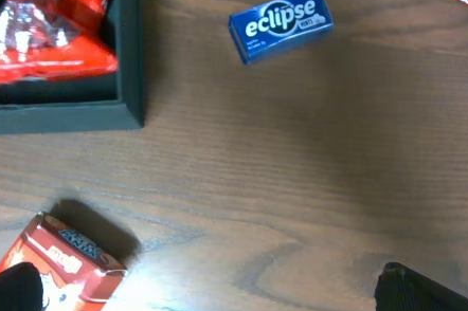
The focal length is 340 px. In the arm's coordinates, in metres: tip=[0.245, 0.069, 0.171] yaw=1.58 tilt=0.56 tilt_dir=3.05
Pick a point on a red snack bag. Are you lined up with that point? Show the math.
Red snack bag: pixel (33, 44)
Where the gripper would land: (194, 237)
Error right in the picture ≈ -0.110 m
Error up in the picture ≈ 0.130 m
Picture right, in the arm's axes = (cos(yaw), sin(yaw)) = (cos(1.58), sin(1.58)) = (-0.009, 1.000)
Picture up, in the arm's axes = (-sin(yaw), cos(yaw)) = (-1.000, -0.009)
Move = error right × picture right + error up × picture up = -0.110 × (-0.009, 1.000) + 0.130 × (-1.000, -0.009) = (-0.129, -0.111) m
Goal = tip + move = (0.245, 0.069) + (-0.129, -0.111) = (0.116, -0.042) m
Distance to move = √((-0.129)² + (-0.111)²) = 0.170 m
Lined up (within 0.02 m)? 0.170 ≥ 0.02, so no
